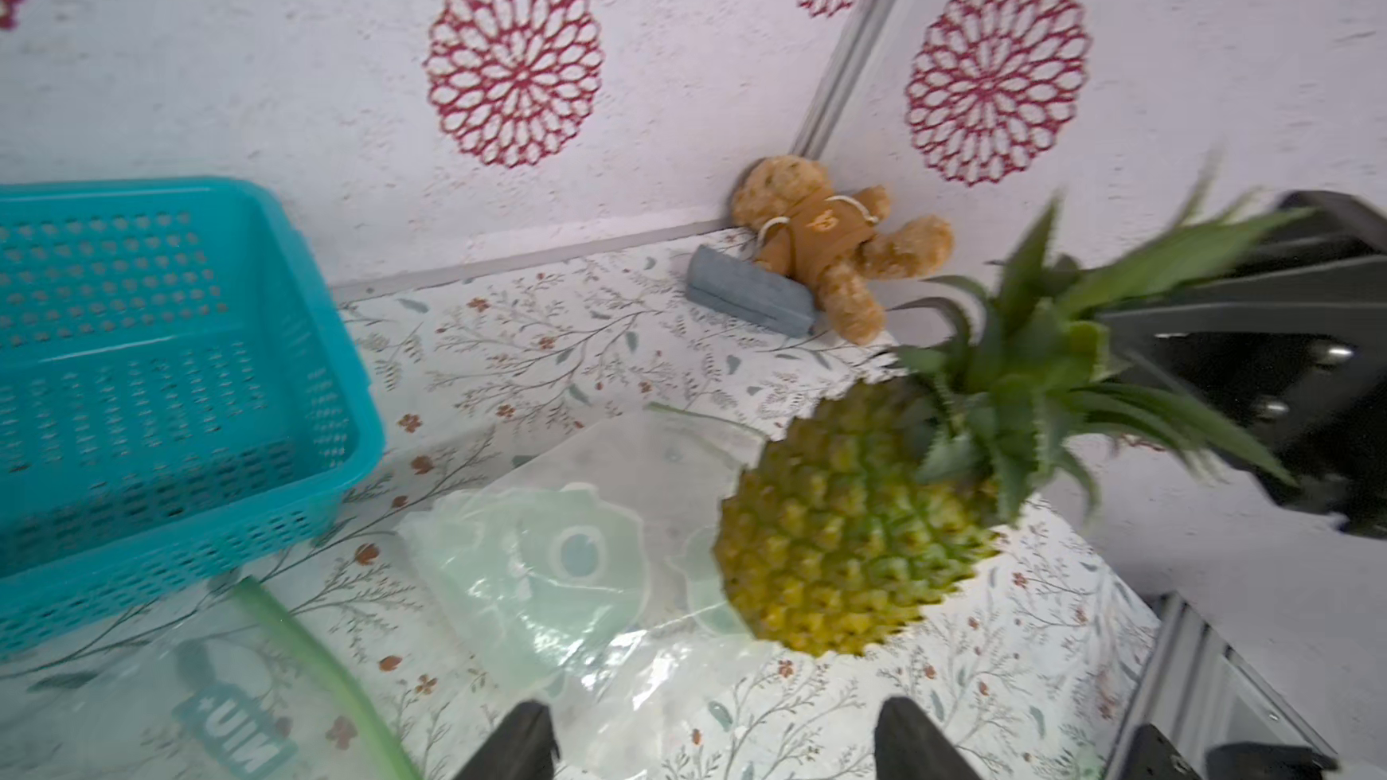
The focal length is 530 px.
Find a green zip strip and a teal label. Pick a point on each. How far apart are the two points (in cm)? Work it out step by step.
Green zip strip: pixel (400, 778), depth ≈ 31.0 cm
Teal label: pixel (225, 718), depth ≈ 30.0 cm
Gap in the image plane ≈ 10.0 cm
Depth gap = 31.0 - 30.0 = 1.0 cm
Straight-line distance = √(gap in the image plane² + depth gap²) = √(10.0² + 1.0²) = 10.0 cm
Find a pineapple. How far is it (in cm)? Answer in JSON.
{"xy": [868, 505], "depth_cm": 23.9}
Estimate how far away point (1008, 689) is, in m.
0.487
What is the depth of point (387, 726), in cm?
32.2
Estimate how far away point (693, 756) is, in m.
0.368
